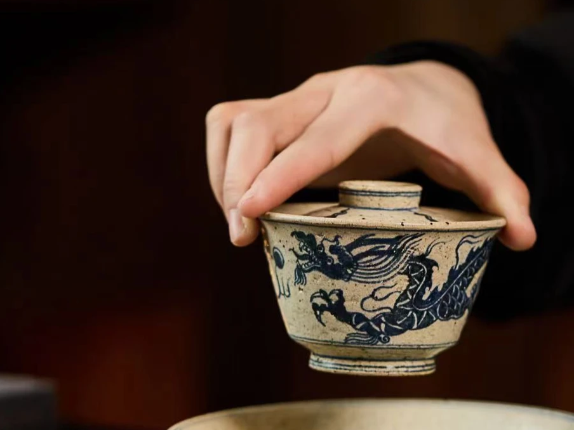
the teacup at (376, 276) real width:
8.2 centimeters
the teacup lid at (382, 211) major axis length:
9.1 centimeters
